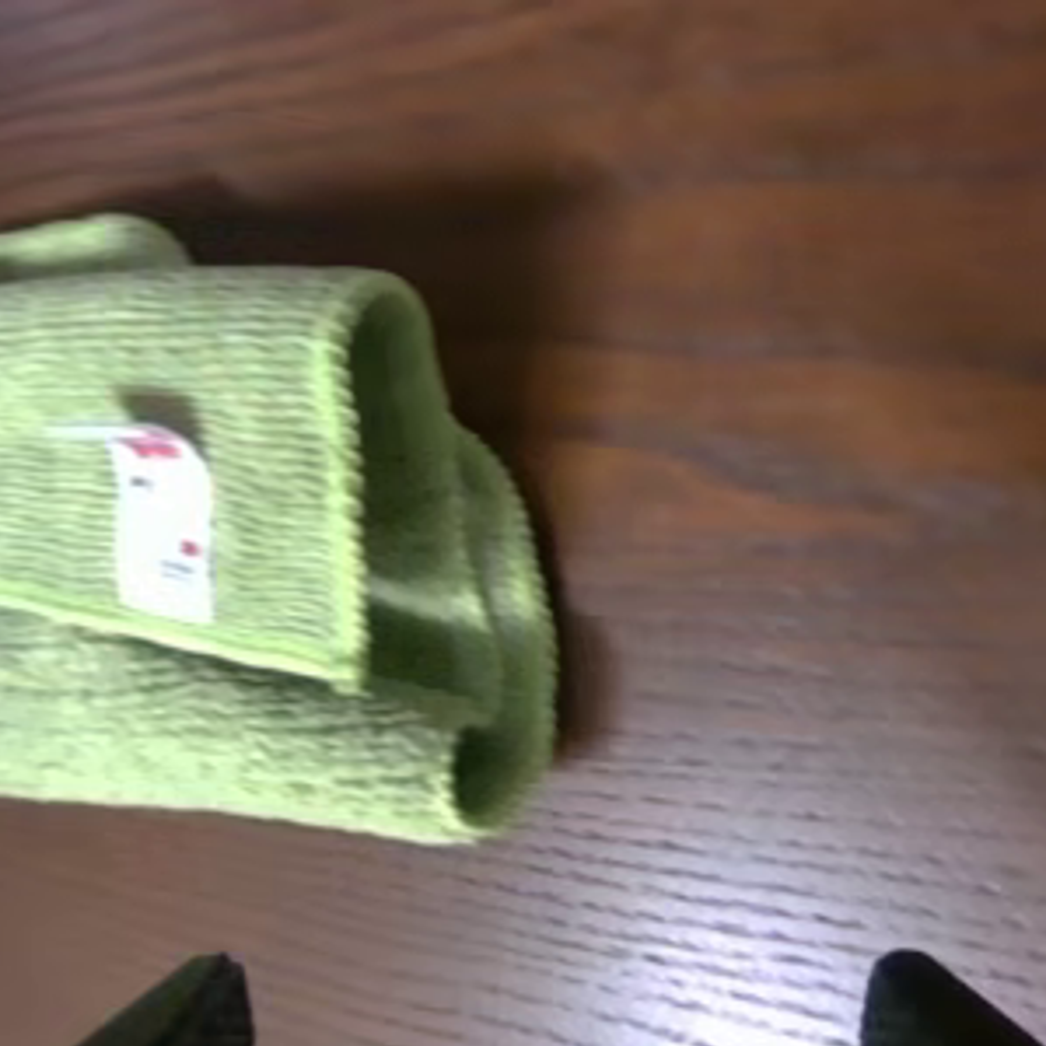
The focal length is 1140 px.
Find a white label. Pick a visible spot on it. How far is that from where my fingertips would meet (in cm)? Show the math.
Where the fingertips would meet: at (539, 1041), depth ≈ 9.5 cm
White label: at (159, 467), depth ≈ 18.2 cm
Ahead = object depth - fingertip depth = 18.2 - 9.5 = 8.7 cm
Right of the fingertips ≈ -6.1 cm
Down from the fingertips ≈ -6.0 cm
Distance = sqrt(ahead^2 + right^2 + down^2) = sqrt(8.7^2 + (-6.1)^2 + (-6.0)^2) = 12.2 cm
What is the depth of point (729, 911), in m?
0.177
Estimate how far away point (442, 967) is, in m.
0.207
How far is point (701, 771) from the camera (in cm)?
17.7
